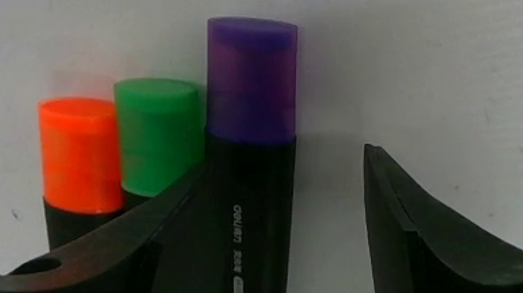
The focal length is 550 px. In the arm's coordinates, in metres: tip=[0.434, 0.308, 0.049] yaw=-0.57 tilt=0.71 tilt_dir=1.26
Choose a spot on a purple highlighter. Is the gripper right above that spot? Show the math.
Purple highlighter: pixel (249, 210)
Going straight down, the gripper lands at: (311, 145)
Offset right in the picture ≈ -0.014 m
Offset up in the picture ≈ -0.016 m
Picture right, in the arm's axes = (cos(yaw), sin(yaw)) = (cos(-0.57), sin(-0.57)) = (0.842, -0.540)
Picture up, in the arm's axes = (-sin(yaw), cos(yaw)) = (0.540, 0.842)
Move = offset right * picture right + offset up * picture up = -0.014 * (0.842, -0.540) + (-0.016) * (0.540, 0.842) = (-0.020, -0.006) m
Goal = tip + move = (0.434, 0.308) + (-0.020, -0.006) = (0.414, 0.302) m
Distance to move = sqrt((-0.020)^2 + (-0.006)^2) = 0.021 m
Lined up (within 0.02 m)? 0.021 >= 0.02, so no
